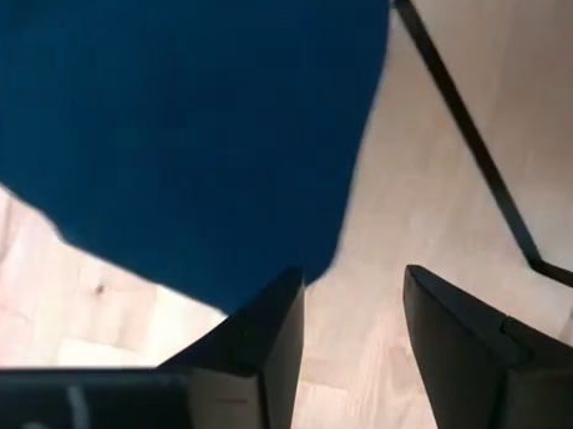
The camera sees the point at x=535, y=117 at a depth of 249 mm.
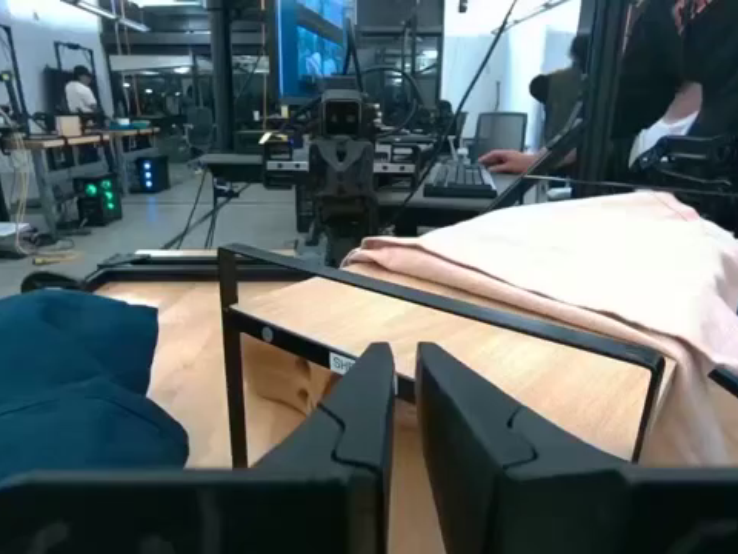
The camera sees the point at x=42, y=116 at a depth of 4009 mm.
